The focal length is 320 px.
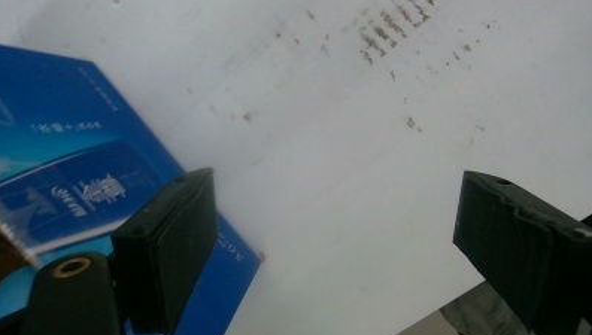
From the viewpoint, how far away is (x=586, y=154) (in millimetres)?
270

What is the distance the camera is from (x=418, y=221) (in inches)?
11.61

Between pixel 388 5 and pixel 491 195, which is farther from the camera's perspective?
pixel 388 5

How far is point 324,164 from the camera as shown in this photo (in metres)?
0.295

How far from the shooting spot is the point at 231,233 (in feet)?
1.005

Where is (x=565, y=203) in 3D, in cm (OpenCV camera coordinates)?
(23.7, 3.2, 27.7)

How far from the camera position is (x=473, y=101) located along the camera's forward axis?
10.65 inches

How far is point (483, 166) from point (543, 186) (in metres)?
0.055

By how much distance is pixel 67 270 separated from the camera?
0.065m

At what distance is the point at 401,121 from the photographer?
0.918 feet

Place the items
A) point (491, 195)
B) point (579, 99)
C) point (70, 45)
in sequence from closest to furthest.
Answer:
point (491, 195) < point (579, 99) < point (70, 45)

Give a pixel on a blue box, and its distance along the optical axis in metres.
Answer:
(63, 171), 0.191 metres

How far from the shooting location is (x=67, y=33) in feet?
0.981

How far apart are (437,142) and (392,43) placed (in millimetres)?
93

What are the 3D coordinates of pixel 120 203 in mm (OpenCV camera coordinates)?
(-114, 23, 212)

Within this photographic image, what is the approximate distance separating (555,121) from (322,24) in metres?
0.214

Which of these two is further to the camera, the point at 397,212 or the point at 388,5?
the point at 397,212

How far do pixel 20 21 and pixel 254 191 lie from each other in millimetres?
267
